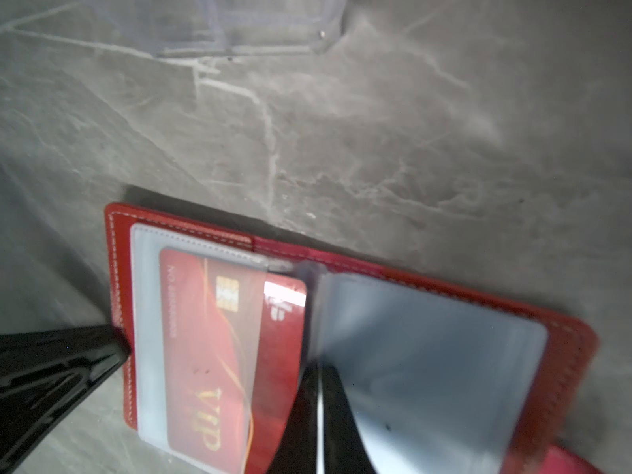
Q: Please tell me the depth of pixel column 544, row 87 as seen from the camera. Report lengths in cm. Leave out the unit.
A: 6.5
Q: How far does pixel column 331, row 330 lie from the point of view of this shot? Report lengths in cm. Leave out the unit.
A: 8.6
Q: What's the camera's distance to pixel column 332, row 322? Report lengths in cm. Leave out the unit.
A: 8.6
Q: Kindly provide the distance between pixel column 263, row 168 and pixel column 557, row 283. Report lengths in cm. Leave out the unit.
A: 9.2
Q: Please tell me the depth of pixel column 328, row 30 as seen from the camera. Report lengths in cm. Leave out the unit.
A: 7.3
